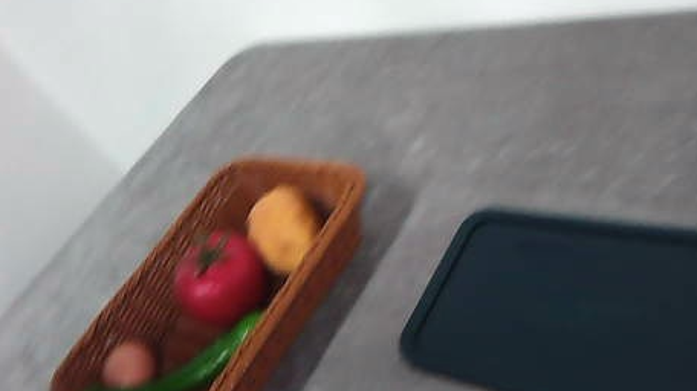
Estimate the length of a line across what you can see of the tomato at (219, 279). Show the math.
True span ≈ 7.8 cm
Edges: (182, 305), (257, 255)
Apparent span = √((257 - 182)² + (305 - 255)²) = 90 px
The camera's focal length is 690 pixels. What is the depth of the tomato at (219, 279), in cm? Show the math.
Depth = focal length · true span / apparent span = 690 · 7.8 / 90 = 59.8 cm
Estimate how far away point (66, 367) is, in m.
0.600
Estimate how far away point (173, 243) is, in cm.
66.7
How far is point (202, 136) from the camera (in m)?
0.910
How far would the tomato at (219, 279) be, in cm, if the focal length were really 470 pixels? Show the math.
Depth = focal length · true span / apparent span = 470 · 7.8 / 90 = 40.7 cm
